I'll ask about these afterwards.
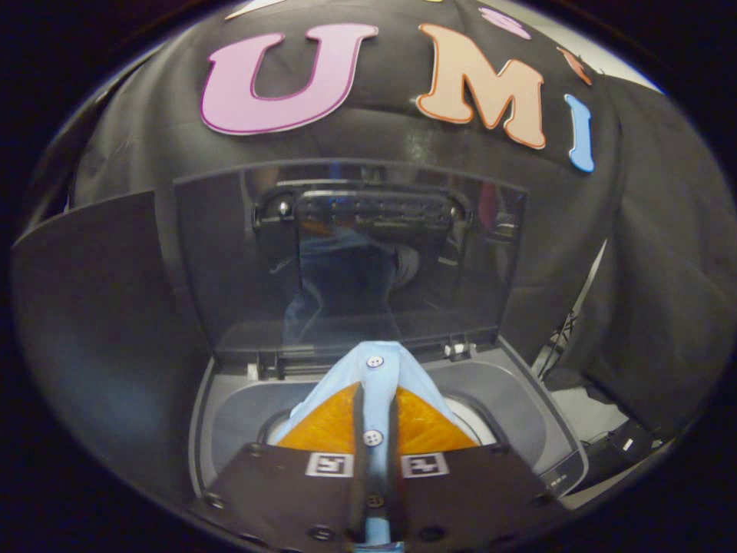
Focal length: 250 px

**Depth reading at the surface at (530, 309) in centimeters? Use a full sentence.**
Along the camera's viewing axis, the surface at (530, 309) is 66.6 centimeters out.

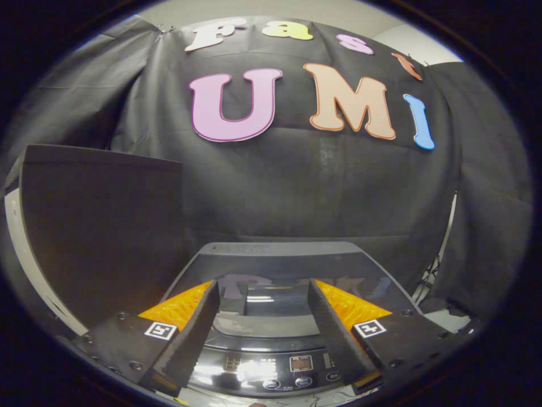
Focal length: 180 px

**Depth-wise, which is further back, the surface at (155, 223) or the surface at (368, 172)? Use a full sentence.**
Looking at the surface at (155, 223) and the surface at (368, 172), the one further back is the surface at (368, 172).

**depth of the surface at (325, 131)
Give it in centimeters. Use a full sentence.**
In camera coordinates, the surface at (325, 131) has a depth of 49.7 centimeters.

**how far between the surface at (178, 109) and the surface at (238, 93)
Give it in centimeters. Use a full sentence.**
Measured point to point, the surface at (178, 109) and the surface at (238, 93) are 20.9 centimeters apart.

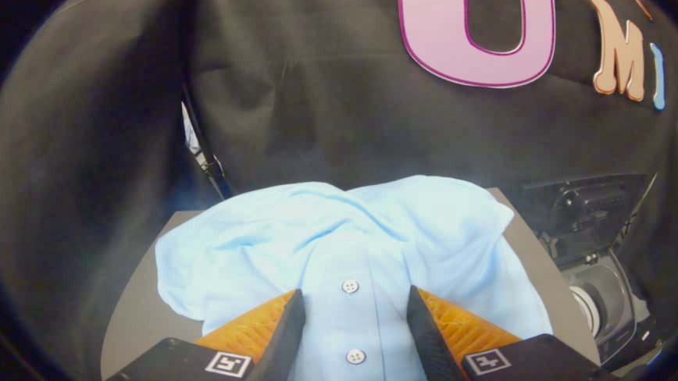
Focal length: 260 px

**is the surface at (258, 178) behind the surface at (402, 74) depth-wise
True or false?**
True

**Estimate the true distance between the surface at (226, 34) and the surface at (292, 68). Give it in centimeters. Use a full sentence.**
The distance from the surface at (226, 34) to the surface at (292, 68) is 16.8 centimeters.

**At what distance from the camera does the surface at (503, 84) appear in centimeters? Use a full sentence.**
The depth of the surface at (503, 84) is 36.7 centimeters.

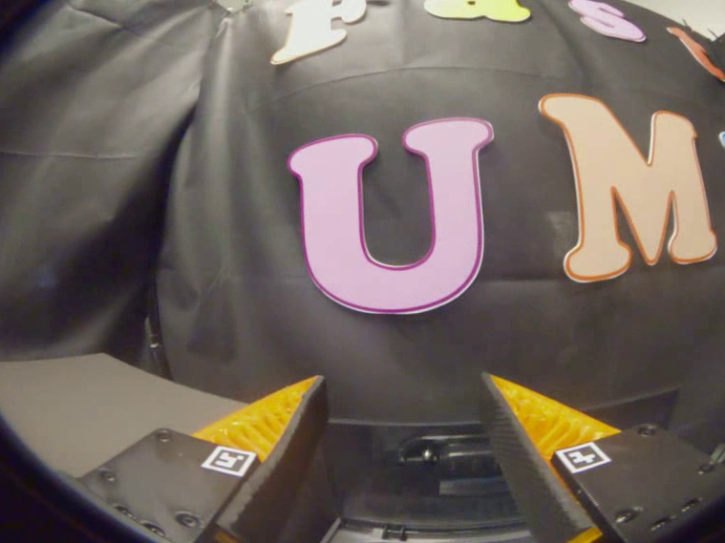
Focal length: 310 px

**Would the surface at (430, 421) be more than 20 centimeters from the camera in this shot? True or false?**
True

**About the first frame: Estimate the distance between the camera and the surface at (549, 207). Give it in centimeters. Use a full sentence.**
The z-distance from the camera to the surface at (549, 207) is 50.4 centimeters.

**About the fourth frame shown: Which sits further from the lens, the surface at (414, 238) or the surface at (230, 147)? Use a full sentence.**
Looking at the surface at (230, 147) and the surface at (414, 238), the one further back is the surface at (230, 147).

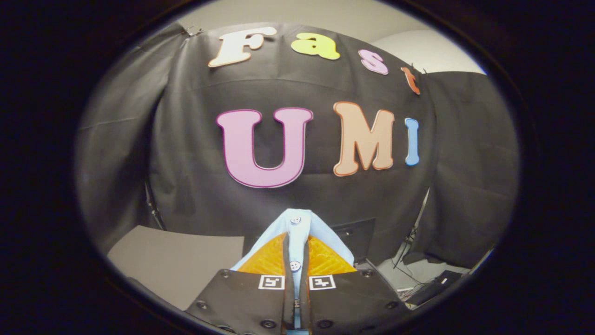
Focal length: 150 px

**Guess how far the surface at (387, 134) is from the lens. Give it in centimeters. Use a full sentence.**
Looking through the camera, the surface at (387, 134) is about 65.1 centimeters away.

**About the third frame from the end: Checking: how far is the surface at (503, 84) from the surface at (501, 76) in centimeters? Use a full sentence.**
distance from the surface at (503, 84) to the surface at (501, 76) is roughly 2.0 centimeters

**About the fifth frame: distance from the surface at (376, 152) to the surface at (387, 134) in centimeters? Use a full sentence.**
The surface at (376, 152) and the surface at (387, 134) are 13.9 centimeters apart.

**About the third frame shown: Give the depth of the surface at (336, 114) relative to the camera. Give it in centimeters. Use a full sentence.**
The estimated depth of the surface at (336, 114) from the camera is 45.7 centimeters.

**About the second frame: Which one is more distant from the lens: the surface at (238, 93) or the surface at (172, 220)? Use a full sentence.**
Between the surface at (238, 93) and the surface at (172, 220), the greater distance from the camera belongs to the surface at (238, 93).

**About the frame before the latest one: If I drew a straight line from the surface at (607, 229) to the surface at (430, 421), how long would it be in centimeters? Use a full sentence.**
A string stretched from the surface at (607, 229) to the surface at (430, 421) would measure 43.2 centimeters.

